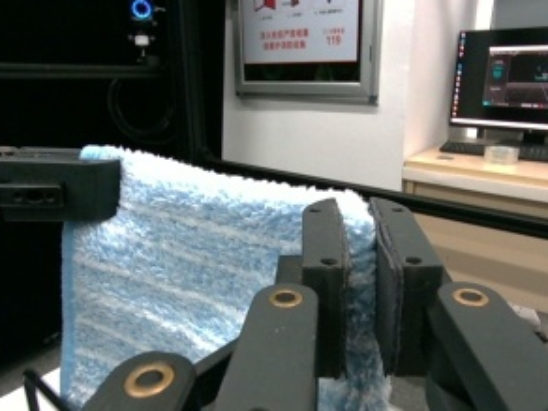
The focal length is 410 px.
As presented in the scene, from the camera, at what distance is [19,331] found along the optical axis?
1444mm

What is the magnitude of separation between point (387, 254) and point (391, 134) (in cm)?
128.7

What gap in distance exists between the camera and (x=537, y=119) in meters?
1.369

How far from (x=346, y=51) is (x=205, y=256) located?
1312mm

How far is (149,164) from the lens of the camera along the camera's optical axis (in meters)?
0.174

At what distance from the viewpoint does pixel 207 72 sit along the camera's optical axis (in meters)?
1.434

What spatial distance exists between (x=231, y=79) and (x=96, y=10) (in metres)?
0.520

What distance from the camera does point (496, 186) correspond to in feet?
3.641

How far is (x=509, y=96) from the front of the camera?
141.7 centimetres

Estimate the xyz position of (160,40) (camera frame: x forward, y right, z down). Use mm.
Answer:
(1430, -381, -562)

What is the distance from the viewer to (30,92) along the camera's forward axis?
4.042ft

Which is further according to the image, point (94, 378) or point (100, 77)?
point (100, 77)

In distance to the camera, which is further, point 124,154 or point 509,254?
point 509,254

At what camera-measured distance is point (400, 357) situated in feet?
0.262

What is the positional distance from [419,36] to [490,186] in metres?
0.516

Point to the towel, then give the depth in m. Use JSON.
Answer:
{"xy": [192, 263], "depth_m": 0.157}

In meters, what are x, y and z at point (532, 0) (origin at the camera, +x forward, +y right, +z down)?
(1.485, 1.006, -0.800)

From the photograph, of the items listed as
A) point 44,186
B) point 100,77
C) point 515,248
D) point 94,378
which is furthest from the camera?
point 100,77
